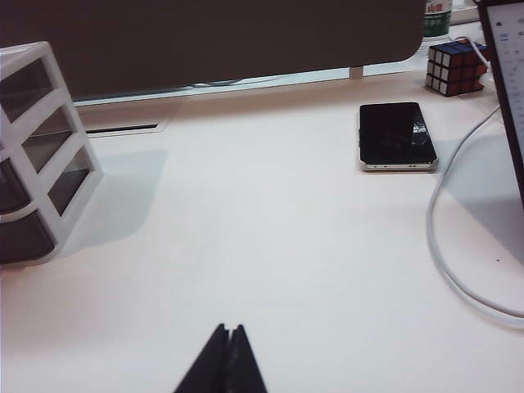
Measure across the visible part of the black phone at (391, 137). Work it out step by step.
Physical size ≈ 7.6 cm
Edge pixels: (359, 137), (430, 137)
Apparent size = 430 - 359 = 71 px
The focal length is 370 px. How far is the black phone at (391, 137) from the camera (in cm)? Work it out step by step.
Distance = focal length · physical size / apparent size = 370 · 7.6 / 71 = 39.6 cm
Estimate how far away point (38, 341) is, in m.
0.261
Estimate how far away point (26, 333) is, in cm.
26.8
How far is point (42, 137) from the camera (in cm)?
35.3
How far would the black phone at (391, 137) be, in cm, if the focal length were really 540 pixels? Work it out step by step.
Distance = focal length · physical size / apparent size = 540 · 7.6 / 71 = 57.8 cm
